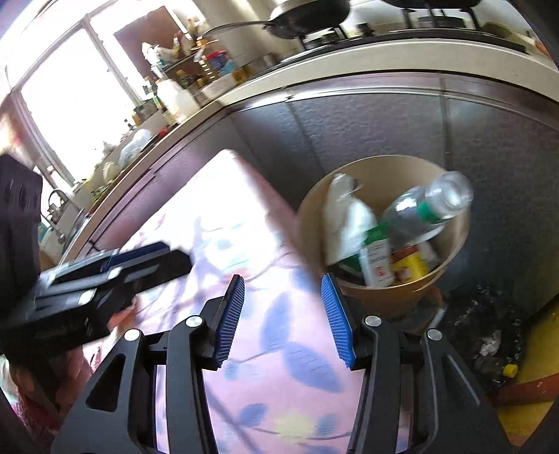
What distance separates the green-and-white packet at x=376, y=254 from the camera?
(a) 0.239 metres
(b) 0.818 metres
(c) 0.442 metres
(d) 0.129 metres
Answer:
(a)
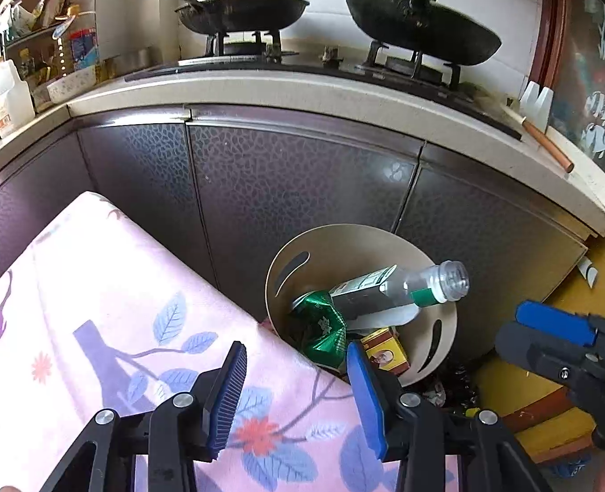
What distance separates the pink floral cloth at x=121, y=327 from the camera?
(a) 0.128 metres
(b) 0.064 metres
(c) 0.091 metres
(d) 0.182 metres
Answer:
(d)
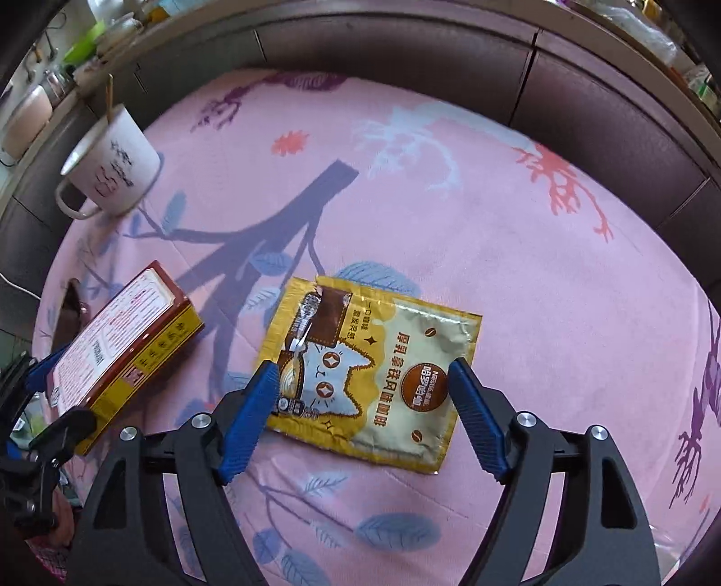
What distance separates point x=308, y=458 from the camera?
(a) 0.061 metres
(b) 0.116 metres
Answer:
(b)
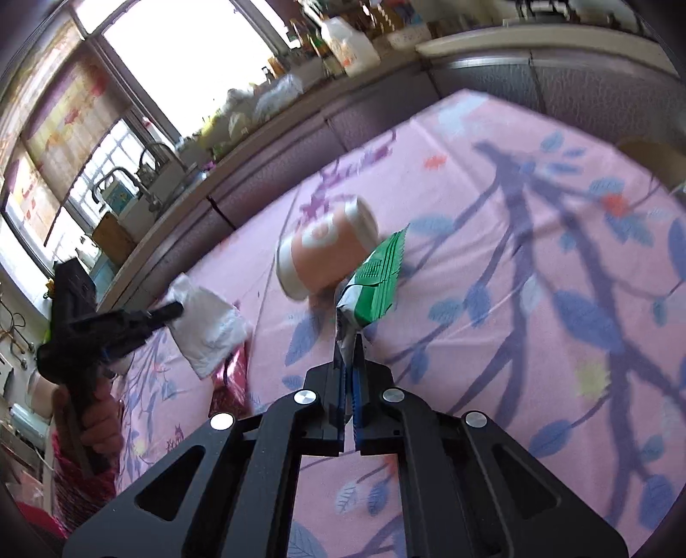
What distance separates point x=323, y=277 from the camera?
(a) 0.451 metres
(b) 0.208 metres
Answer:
(b)
